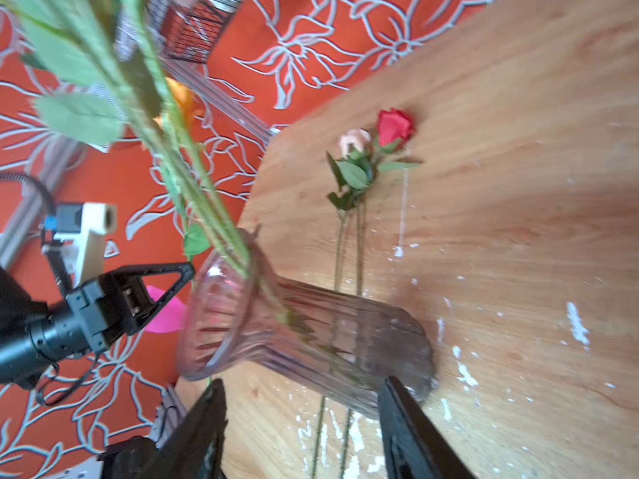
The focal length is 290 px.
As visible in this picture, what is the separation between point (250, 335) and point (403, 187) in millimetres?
305

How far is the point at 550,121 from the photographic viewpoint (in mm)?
295

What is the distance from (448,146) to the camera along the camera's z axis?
14.80 inches

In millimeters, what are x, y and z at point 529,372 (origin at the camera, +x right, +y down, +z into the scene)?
(161, 95, 238)

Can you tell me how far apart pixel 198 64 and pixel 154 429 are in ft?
2.90

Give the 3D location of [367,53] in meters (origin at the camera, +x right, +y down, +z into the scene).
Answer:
(0.095, -0.355, 0.580)

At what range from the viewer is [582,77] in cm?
28.8

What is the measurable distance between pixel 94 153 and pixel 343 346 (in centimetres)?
74.7

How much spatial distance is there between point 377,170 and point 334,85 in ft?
1.08

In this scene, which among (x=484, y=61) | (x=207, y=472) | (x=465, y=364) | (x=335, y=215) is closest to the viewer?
(x=207, y=472)

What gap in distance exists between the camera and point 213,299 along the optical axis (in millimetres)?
232

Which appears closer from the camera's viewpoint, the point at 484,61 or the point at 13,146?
the point at 484,61

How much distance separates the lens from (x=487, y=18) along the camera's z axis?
16.15 inches

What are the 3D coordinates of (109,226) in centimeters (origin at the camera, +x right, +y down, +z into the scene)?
(-23.7, -1.4, 31.5)

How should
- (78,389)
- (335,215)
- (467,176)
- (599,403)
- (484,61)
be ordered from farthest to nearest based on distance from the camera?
(78,389) → (335,215) → (484,61) → (467,176) → (599,403)

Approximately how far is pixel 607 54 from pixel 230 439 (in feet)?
2.13

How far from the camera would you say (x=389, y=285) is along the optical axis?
0.36 m

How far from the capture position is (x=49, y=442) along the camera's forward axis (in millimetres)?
607

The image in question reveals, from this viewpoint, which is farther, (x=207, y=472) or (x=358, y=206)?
(x=358, y=206)

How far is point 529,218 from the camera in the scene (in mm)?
277

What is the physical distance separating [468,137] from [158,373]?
82.8 centimetres

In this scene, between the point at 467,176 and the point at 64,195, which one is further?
the point at 64,195

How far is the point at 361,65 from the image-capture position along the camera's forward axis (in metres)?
0.60
